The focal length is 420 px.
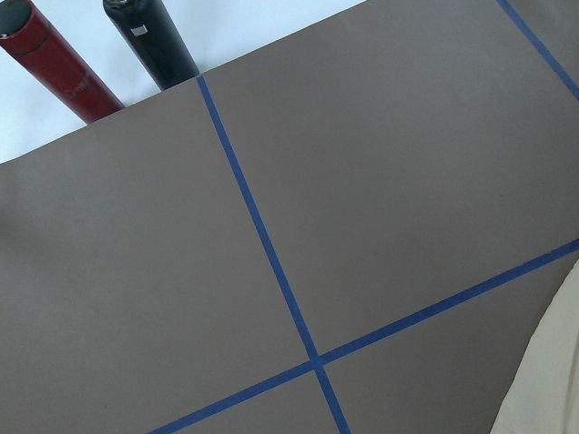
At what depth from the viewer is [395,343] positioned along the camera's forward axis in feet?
1.425

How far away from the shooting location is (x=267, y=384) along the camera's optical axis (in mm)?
440

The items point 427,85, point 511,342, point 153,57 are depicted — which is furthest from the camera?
point 153,57

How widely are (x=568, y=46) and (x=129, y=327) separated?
61.8 centimetres

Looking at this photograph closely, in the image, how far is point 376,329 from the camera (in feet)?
1.448

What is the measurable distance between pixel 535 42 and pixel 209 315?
512 mm

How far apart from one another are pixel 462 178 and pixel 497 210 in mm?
51

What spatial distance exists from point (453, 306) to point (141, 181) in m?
0.395

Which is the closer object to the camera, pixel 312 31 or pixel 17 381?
pixel 17 381

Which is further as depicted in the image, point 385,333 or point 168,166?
point 168,166

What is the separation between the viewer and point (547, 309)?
41.9 centimetres

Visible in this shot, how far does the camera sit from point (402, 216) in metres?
0.475

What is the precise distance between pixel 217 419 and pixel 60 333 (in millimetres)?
211

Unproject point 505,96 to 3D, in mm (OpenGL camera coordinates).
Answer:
(257, 143, -503)

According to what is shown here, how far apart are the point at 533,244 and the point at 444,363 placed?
0.517 feet

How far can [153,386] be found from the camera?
0.455m

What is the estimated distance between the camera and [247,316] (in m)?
0.464

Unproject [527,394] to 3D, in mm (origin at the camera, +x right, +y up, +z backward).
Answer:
(226, -169, -400)

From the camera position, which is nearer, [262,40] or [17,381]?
[17,381]

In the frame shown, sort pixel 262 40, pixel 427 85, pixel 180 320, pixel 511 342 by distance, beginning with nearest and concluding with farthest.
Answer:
pixel 511 342, pixel 180 320, pixel 427 85, pixel 262 40

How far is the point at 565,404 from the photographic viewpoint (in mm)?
391

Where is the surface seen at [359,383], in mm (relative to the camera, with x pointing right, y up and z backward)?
(70, -169, -427)

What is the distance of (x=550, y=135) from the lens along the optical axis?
0.480 meters
